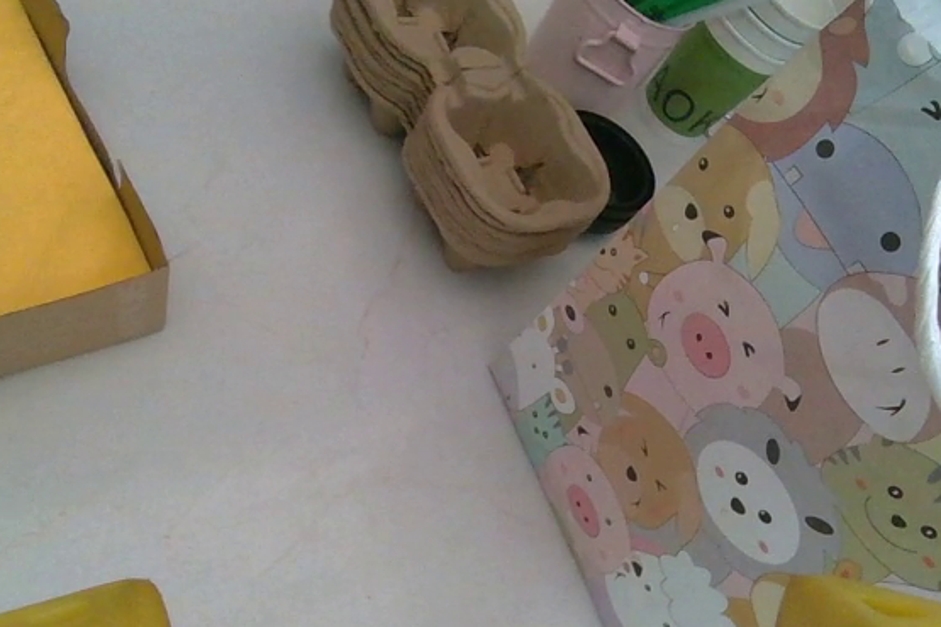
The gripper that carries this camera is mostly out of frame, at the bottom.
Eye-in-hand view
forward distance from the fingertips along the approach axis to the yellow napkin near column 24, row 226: 9.0 inches
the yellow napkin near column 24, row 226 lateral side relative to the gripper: left
